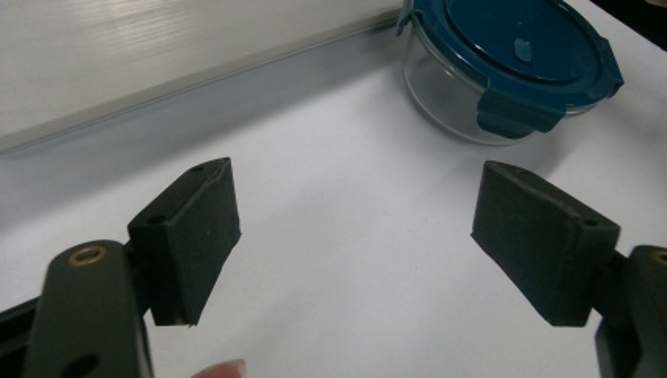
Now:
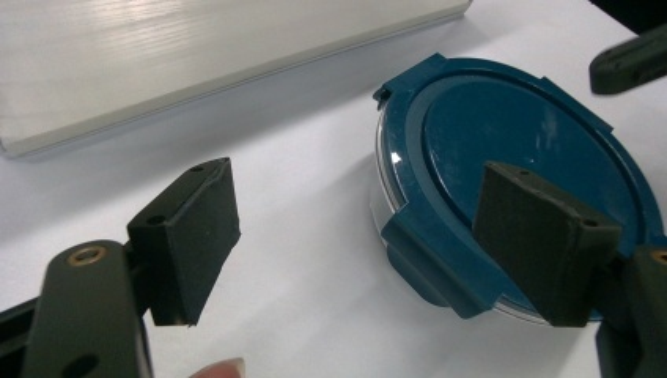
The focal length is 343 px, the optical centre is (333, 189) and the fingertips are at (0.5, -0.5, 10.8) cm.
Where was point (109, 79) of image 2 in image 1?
[87, 76]
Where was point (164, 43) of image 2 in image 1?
[142, 40]
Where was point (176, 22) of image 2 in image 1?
[156, 19]
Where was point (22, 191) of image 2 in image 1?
[8, 187]
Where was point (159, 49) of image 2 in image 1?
[137, 46]
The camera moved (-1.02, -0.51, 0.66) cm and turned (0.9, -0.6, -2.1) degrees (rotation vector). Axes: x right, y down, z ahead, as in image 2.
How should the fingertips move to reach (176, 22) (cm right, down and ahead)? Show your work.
In image 1: (156, 19)
Lens distortion: small
With the camera's turn undone = (156, 19) rotated by (-0.9, 0.6, 2.1) degrees = (168, 20)
Shift in x = 168 - 176 = -8 px, too small to triangulate
Estimated depth: about 23.6 cm
Right of the camera = (x - centre x) * depth / focal length = (176 - 333) * 23.6 / 343 = -10.8 cm
Down from the camera = (y - centre y) * depth / focal length = (22 - 189) * 23.6 / 343 = -11.5 cm
From the fingertips = (right, down, depth) - fingertips = (-10.8, -11.5, 23.6) - (0.5, -0.5, 10.8) = (-11.3, -11.0, 12.8) cm
Would closing now pinch that exact spot? no
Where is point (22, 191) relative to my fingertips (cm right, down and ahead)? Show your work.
In image 1: (8, 187)
Lens distortion: small
With the camera's turn undone = (8, 187) rotated by (-0.9, 0.6, 2.1) degrees = (15, 181)
Shift in y = 181 - 191 = -10 px
Pixels from centre = 181 - 189 = -8 px
Depth = (focal length * move down - pixels from centre * move ahead) / shift = (343 * (-0.51) - (-8) * 0.66) / (-10) = (-174.93 - (-5.28)) / (-10) = -169.65 / (-10) = 17.0 cm
Right of the camera: about -15.6 cm
Down from the camera: about 0.1 cm
From the fingertips = (right, down, depth) - fingertips = (-15.6, 0.1, 17.0) - (0.5, -0.5, 10.8) = (-16.1, 0.6, 6.2) cm
Would closing now pinch that exact spot? no
